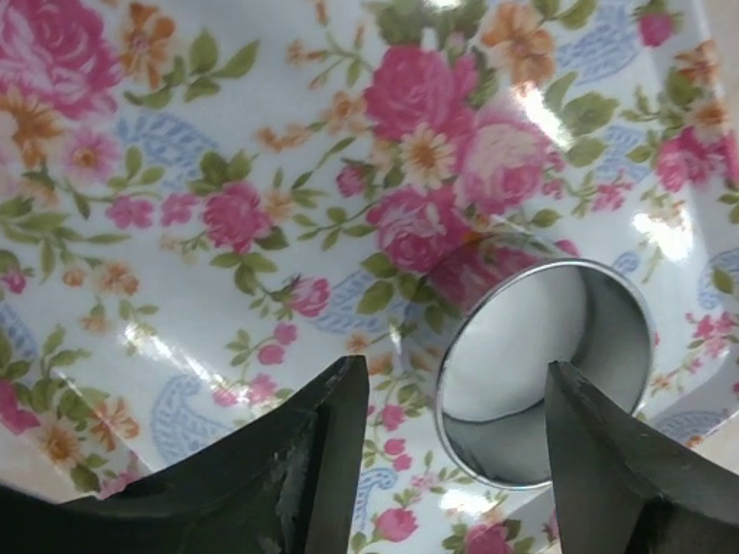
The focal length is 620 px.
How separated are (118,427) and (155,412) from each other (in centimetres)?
1.1

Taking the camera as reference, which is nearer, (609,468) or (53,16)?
(609,468)

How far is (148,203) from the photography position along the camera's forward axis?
0.17 metres

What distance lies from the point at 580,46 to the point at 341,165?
78mm

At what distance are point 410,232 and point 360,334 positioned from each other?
3.5cm

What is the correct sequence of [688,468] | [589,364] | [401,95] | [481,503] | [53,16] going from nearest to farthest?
[688,468], [53,16], [401,95], [589,364], [481,503]

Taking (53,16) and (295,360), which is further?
(295,360)

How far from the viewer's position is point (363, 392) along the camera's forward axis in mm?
143

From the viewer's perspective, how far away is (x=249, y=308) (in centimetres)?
18.0

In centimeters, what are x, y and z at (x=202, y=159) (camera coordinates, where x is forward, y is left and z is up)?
(16.4, 4.1, 3.0)

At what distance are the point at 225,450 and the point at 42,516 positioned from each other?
0.05 metres

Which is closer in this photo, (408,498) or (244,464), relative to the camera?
(244,464)

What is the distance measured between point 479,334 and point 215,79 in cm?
10.7

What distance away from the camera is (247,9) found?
0.15 metres

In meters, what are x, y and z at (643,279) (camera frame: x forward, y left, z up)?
(0.209, -0.097, -0.001)

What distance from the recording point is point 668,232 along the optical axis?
204 mm

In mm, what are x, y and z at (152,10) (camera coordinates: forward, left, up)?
(151, 49, 61)

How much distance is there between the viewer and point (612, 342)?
0.629 ft

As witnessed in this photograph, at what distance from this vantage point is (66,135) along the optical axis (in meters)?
0.16

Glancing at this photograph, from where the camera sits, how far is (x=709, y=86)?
175mm

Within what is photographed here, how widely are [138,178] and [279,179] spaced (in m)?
0.03

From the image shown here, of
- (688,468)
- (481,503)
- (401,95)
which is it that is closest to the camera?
(688,468)

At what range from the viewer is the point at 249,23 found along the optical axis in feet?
0.51
